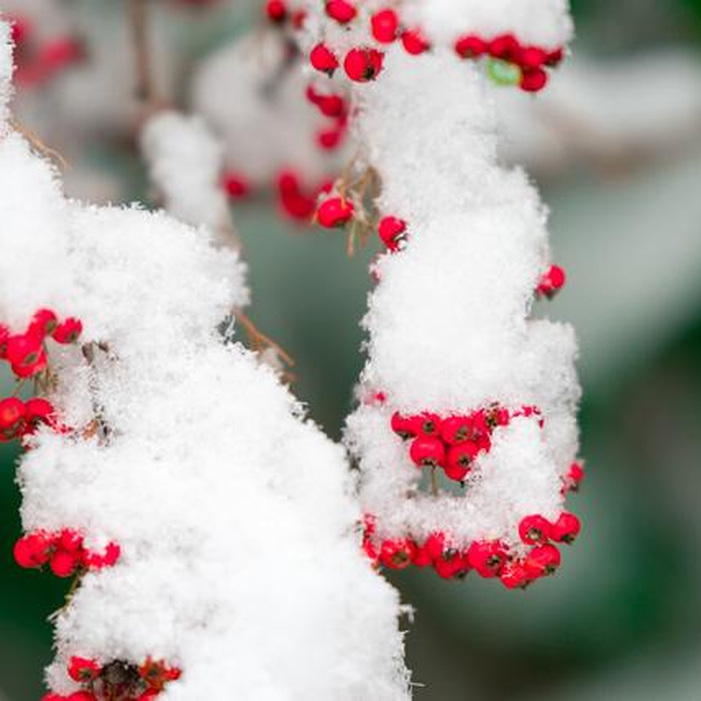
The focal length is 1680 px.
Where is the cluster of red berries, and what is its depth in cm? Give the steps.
Position in the image: (480, 552)
Endpoints: (368, 555), (578, 534)
Span in the image = sqrt((578 - 368)**2 + (555 - 534)**2) = 211 px
Physical span ~ 4.3 cm
Depth = focal length * physical span / span in the image = 1680 * 4.3 / 211 = 34.2 cm
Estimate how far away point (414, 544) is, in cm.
35.1
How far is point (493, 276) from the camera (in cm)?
35.2
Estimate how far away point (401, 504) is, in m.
0.353
